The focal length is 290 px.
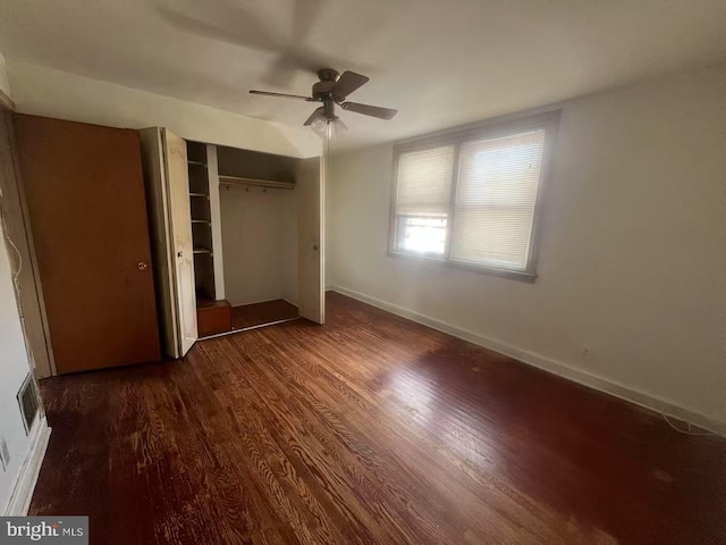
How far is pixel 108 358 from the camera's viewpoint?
2.55 meters

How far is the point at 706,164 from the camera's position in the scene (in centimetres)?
193

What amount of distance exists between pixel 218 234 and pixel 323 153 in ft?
5.90

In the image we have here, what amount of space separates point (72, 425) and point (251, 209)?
10.1 feet

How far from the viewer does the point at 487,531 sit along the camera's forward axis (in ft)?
4.34

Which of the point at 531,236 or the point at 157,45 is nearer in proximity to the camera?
the point at 157,45

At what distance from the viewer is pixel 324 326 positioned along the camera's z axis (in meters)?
3.72

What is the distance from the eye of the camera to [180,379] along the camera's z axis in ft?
8.04

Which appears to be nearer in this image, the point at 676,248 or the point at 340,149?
the point at 676,248

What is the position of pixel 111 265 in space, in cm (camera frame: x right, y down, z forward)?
(-214, -6, 245)

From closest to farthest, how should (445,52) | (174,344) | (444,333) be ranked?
1. (445,52)
2. (174,344)
3. (444,333)

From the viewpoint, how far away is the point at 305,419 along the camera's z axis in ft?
6.61

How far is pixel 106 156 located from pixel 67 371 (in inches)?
72.3

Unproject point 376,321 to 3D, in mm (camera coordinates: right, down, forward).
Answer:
(180, 679, 3959)

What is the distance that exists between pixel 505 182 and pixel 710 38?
1458 millimetres

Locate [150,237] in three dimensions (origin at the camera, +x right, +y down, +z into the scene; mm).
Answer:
(-1973, -321, 2668)

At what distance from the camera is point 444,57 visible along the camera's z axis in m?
1.90

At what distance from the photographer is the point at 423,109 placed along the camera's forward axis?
2.82 meters

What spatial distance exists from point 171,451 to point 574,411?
2.80m

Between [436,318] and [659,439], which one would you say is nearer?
[659,439]

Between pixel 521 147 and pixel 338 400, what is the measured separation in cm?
286

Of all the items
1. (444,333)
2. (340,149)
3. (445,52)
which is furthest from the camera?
(340,149)

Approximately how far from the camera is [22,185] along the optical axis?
215 centimetres
